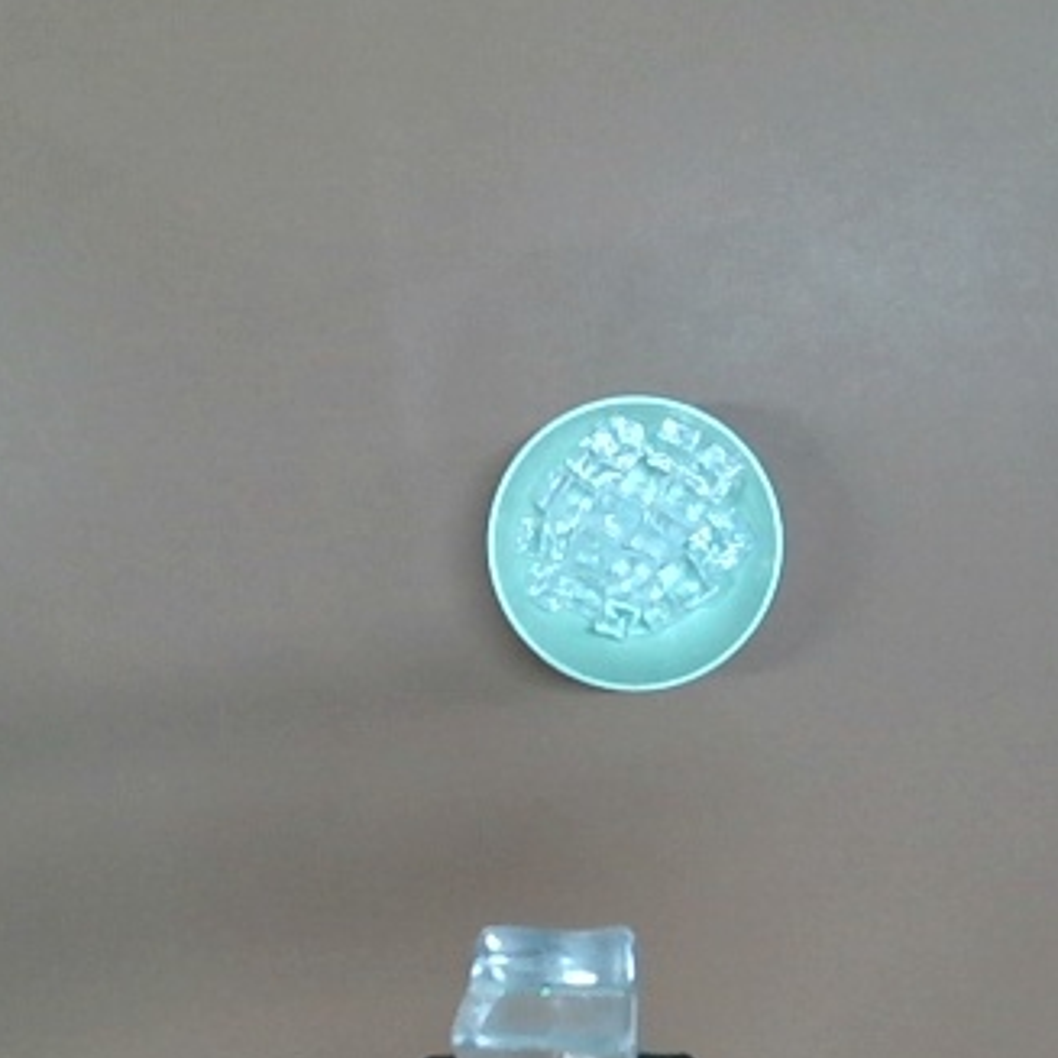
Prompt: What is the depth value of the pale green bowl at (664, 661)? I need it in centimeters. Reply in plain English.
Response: The pale green bowl at (664, 661) sits 59.8 centimeters from the camera.

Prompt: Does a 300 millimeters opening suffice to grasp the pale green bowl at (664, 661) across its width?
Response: yes

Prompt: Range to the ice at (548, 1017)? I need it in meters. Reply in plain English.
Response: Looking through the camera, the ice at (548, 1017) is about 0.161 meters away.

